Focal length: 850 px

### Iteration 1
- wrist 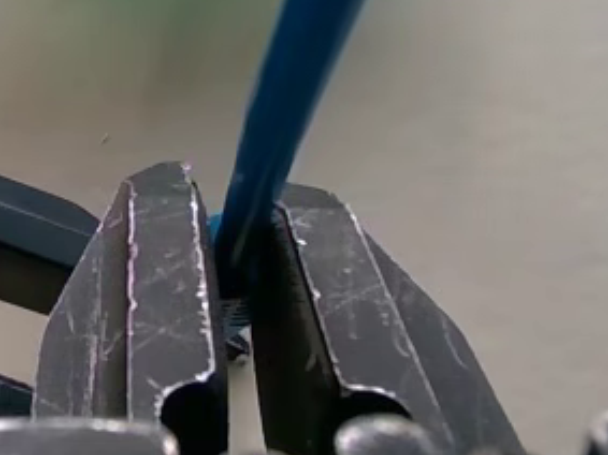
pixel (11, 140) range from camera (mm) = 201

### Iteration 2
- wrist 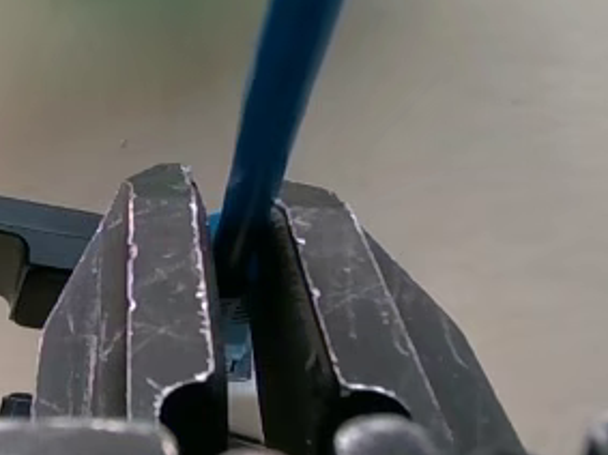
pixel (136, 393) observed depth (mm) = 61
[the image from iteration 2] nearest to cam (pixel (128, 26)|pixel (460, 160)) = pixel (460, 160)
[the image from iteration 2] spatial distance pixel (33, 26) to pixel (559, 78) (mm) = 130
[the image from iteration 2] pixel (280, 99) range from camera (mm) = 70
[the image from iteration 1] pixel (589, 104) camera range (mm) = 149
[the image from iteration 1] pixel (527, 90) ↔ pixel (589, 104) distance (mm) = 11
